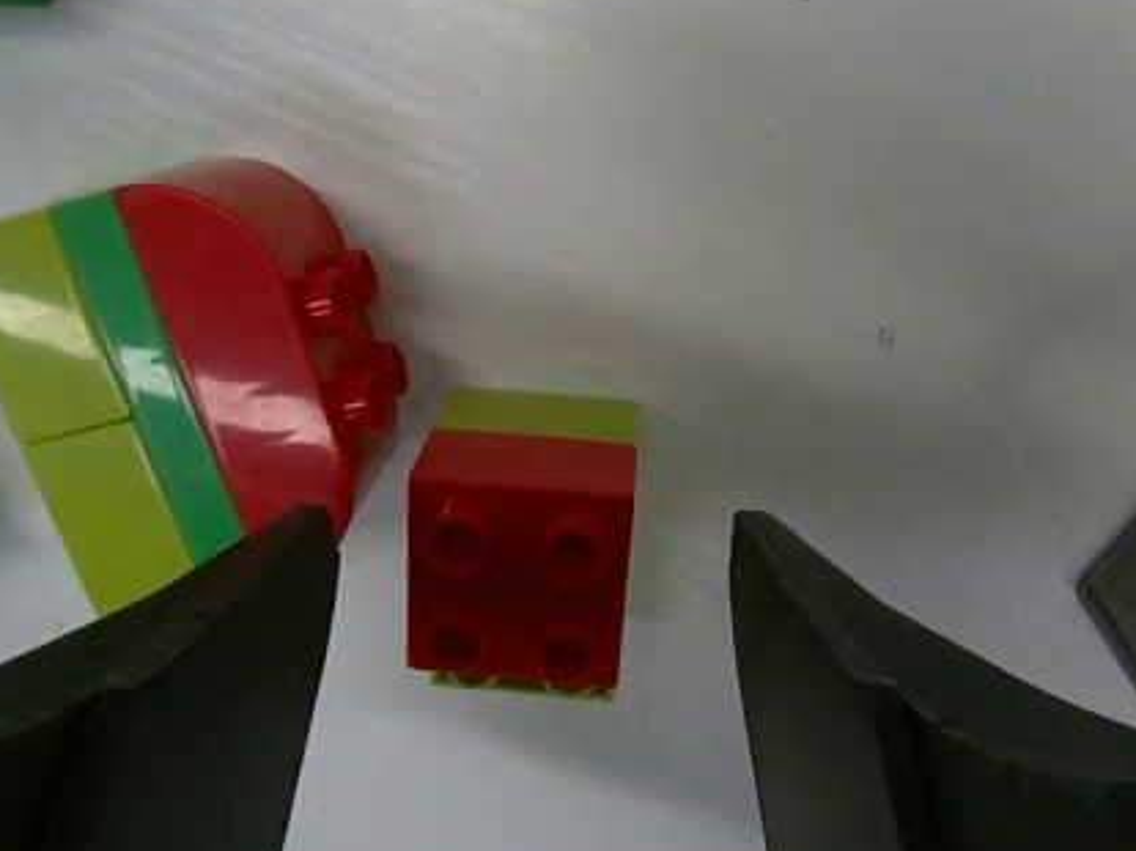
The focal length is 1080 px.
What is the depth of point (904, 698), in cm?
8.2
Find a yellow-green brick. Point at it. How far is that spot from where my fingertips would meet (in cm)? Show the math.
Where the fingertips would meet: pixel (527, 534), depth ≈ 14.9 cm
Yellow-green brick: pixel (541, 415), depth ≈ 17.2 cm
Ahead = object depth − fingertip depth = 17.2 − 14.9 = 2.3 cm
Right of the fingertips ≈ 0.1 cm
Down from the fingertips ≈ -1.6 cm
Total distance = √(ahead² + right² + down²) = √(2.3² + 0.1² + (-1.6)²) = 2.8 cm
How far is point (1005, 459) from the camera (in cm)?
18.1
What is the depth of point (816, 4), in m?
0.16
